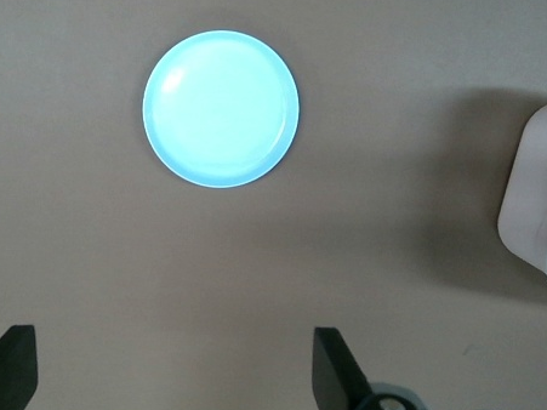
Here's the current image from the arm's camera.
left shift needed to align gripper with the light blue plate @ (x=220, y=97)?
no
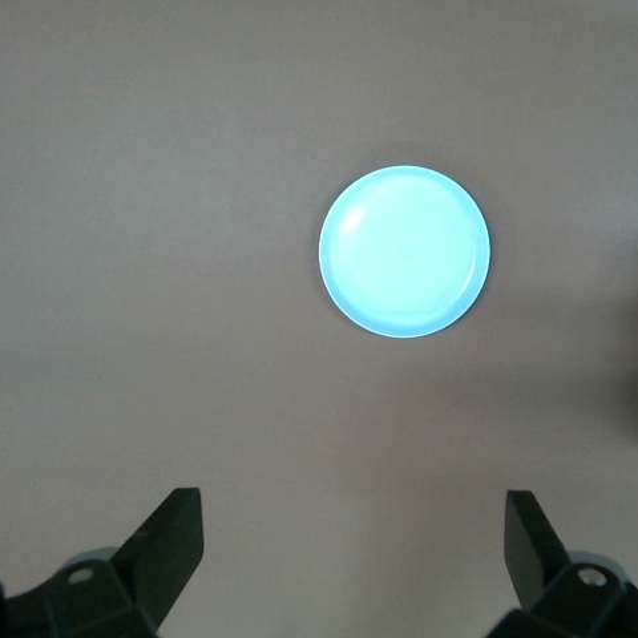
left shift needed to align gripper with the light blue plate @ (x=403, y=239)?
no
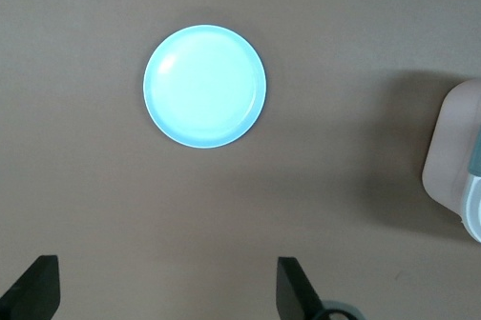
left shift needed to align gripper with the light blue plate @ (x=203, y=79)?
no
